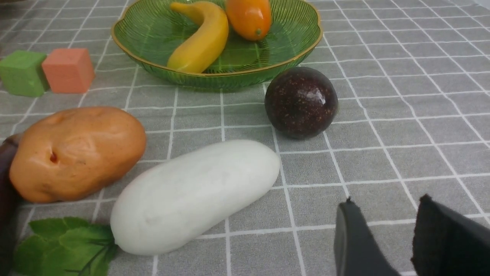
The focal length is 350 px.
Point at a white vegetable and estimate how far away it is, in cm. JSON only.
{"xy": [195, 195], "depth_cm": 22.3}
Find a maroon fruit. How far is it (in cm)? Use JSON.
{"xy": [301, 101], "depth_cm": 29.3}
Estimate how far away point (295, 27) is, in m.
0.47
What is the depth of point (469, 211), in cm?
26.5
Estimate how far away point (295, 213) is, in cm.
26.3
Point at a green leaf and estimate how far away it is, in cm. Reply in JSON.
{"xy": [65, 239], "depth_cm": 21.4}
